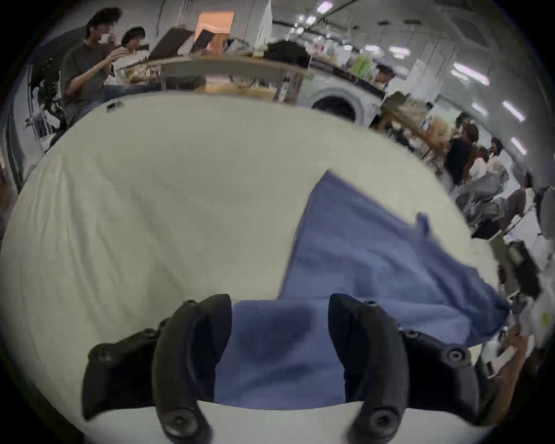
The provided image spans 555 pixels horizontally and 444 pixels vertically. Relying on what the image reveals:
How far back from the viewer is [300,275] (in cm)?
16.0

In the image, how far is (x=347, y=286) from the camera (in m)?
0.164

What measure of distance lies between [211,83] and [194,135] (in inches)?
49.72

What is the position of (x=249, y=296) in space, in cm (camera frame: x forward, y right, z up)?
(13.6, -2.5, -6.6)

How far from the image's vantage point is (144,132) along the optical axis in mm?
233

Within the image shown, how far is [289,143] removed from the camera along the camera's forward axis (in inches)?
12.20

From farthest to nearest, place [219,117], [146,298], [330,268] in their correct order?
1. [219,117]
2. [330,268]
3. [146,298]

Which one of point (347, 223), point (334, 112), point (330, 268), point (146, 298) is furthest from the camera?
point (334, 112)

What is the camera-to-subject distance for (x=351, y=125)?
57.5cm

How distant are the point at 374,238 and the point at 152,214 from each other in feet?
0.958

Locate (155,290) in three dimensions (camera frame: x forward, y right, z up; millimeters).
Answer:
(114, -111, -61)

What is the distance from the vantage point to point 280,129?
0.346 metres

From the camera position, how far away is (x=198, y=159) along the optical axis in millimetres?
220

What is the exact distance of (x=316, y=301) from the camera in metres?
0.145

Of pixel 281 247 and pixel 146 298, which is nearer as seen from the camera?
pixel 146 298

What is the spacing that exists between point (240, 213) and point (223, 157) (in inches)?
4.43

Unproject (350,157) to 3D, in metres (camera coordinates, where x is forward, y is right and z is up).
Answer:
(0.351, 0.174, 0.157)

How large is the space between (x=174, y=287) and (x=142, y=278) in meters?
0.035

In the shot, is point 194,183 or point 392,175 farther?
point 392,175

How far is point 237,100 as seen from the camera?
1.436 ft

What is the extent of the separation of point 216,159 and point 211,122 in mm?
156

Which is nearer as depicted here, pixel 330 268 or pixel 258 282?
pixel 258 282

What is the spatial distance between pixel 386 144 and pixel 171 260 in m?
0.840
